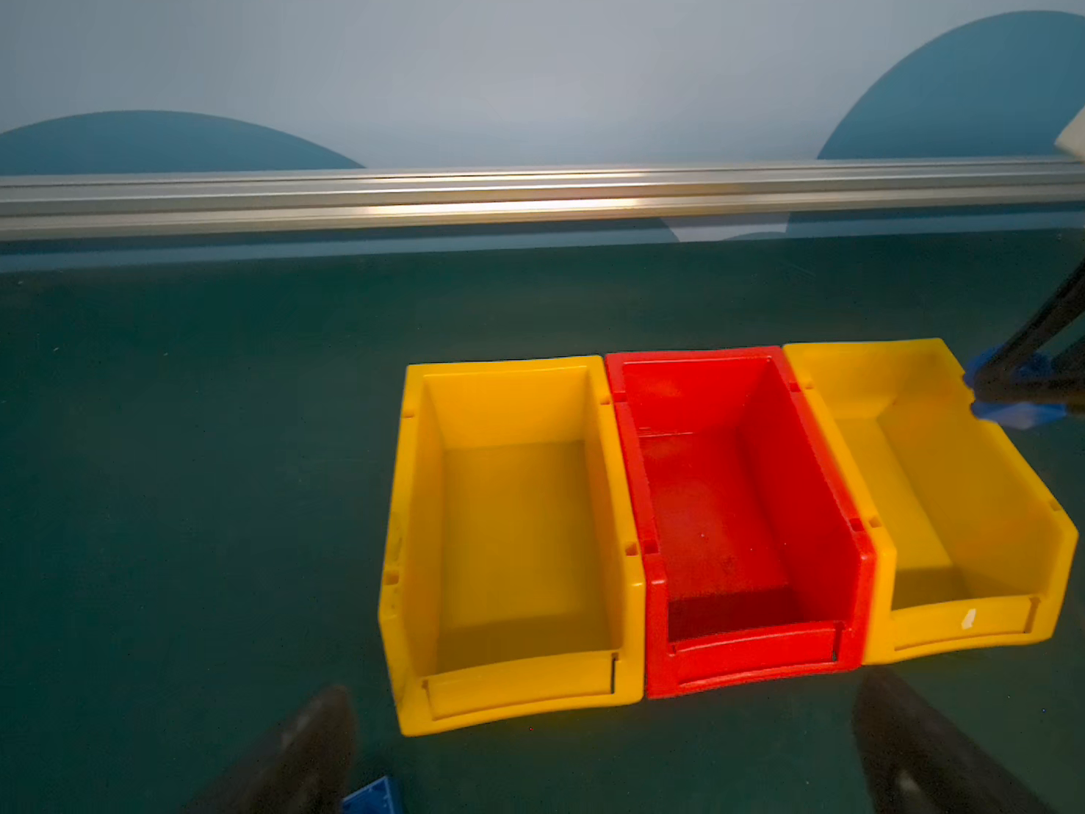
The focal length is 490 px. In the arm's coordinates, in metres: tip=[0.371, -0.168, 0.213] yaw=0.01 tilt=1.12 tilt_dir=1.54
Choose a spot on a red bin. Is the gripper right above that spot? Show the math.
Red bin: at (758, 549)
Where the gripper would land: (550, 772)
Gap right in the image ≈ 0.131 m
Gap up in the image ≈ 0.113 m
Image right, in the arm's axes = (cos(yaw), sin(yaw)) = (cos(0.01), sin(0.01)) = (1.000, 0.010)
Image up, in the arm's axes = (-sin(yaw), cos(yaw)) = (-0.010, 1.000)
Move = gap right * image right + gap up * image up = 0.131 * (1.000, 0.010) + 0.113 * (-0.010, 1.000) = (0.130, 0.114) m
Target = tip + move = (0.371, -0.168) + (0.130, 0.114) = (0.501, -0.054) m
Length of the move = sqrt(0.130^2 + 0.114^2) = 0.173 m
Lined up (within 0.02 m)? 0.173 >= 0.02, so no
